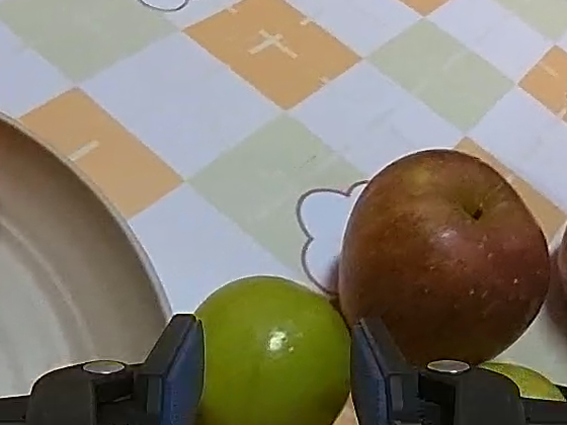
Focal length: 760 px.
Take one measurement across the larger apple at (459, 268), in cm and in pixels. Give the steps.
Real span ≈ 6.3 cm
Endpoints: (355, 204), (535, 316)
Span in the image = √((535 − 355)² + (316 − 204)²) = 212 px
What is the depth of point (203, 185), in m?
0.256
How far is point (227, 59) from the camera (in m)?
0.301
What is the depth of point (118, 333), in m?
0.198
